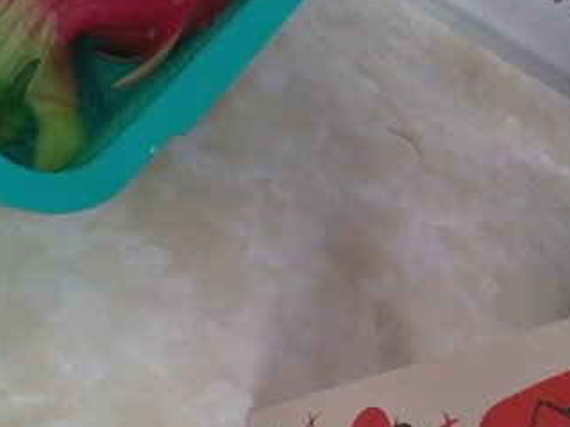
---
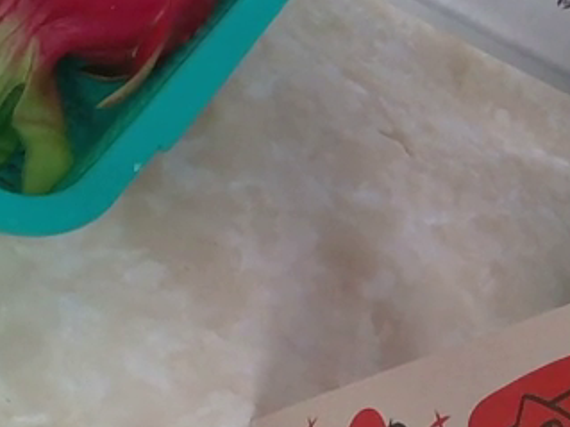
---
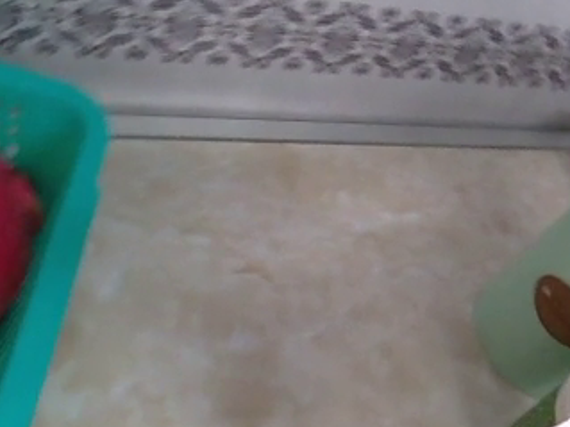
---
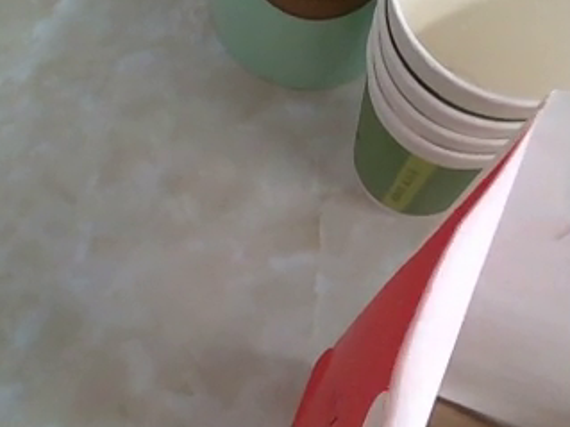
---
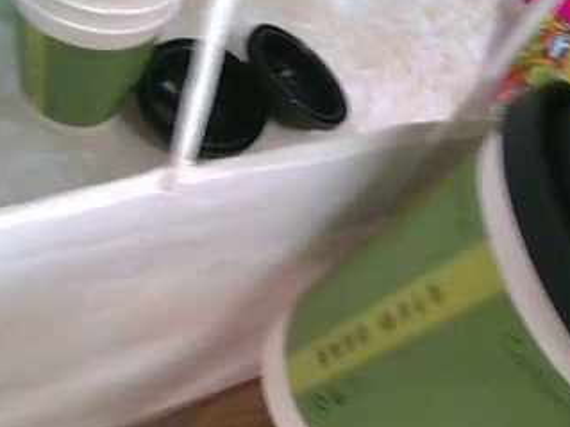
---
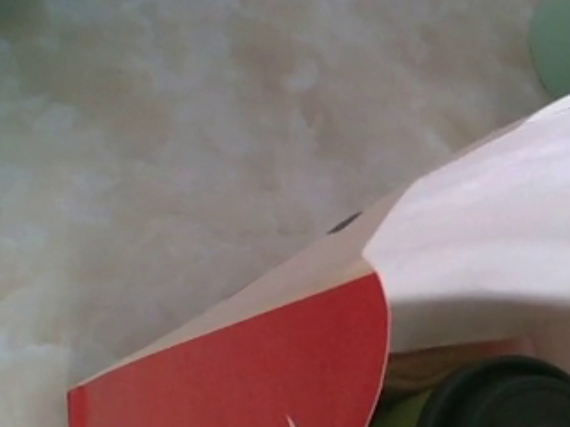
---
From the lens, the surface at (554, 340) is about 28.3 centimetres away.
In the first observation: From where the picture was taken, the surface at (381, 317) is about 39.3 centimetres away.
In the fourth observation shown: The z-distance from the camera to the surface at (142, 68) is 38.9 centimetres.
